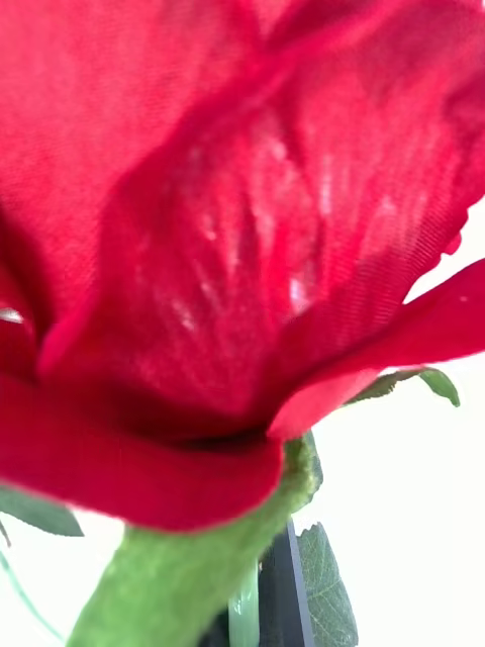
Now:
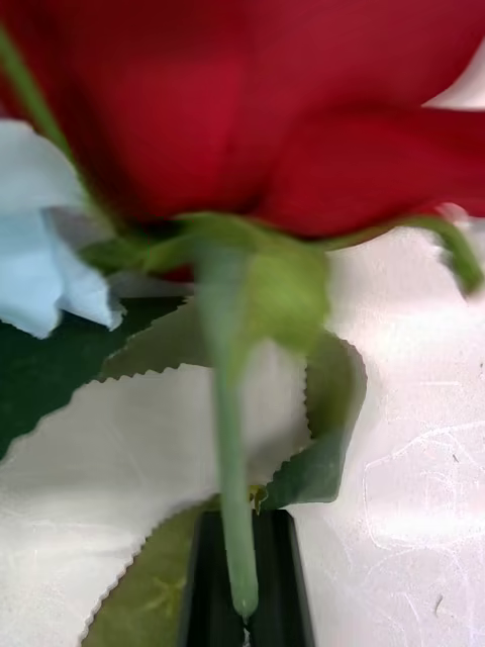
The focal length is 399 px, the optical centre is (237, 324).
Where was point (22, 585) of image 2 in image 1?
out of view
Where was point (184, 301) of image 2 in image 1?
out of view
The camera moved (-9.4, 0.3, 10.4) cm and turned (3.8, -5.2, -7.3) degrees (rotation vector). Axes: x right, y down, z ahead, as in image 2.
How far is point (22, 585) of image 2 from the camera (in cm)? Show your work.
In image 1: out of view, so can't triangulate
Estimated depth ≈ 11.9 cm
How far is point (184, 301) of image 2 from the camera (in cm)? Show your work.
In image 1: out of view, so can't triangulate
Estimated depth ≈ 10.4 cm
